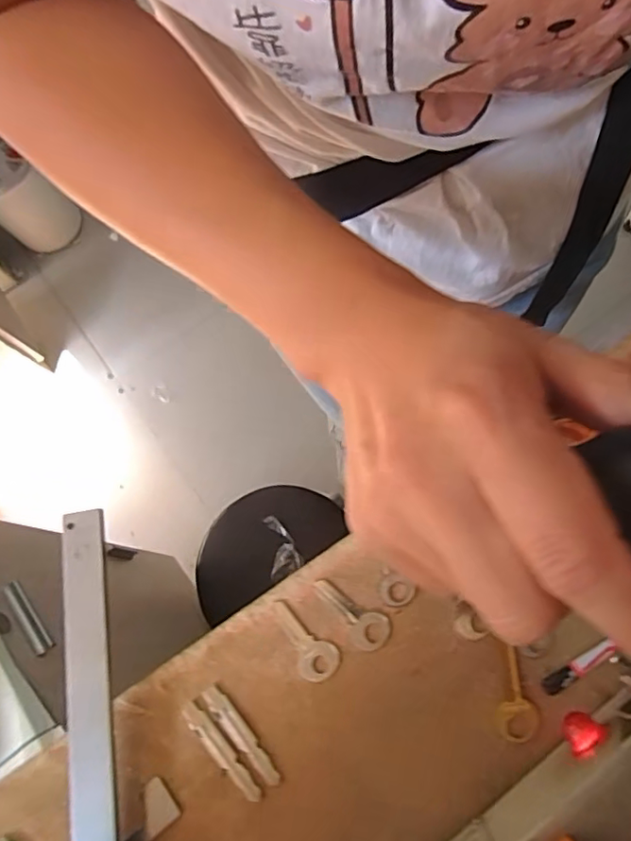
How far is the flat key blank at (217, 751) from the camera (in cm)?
24.2
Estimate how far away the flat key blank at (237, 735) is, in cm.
24.4
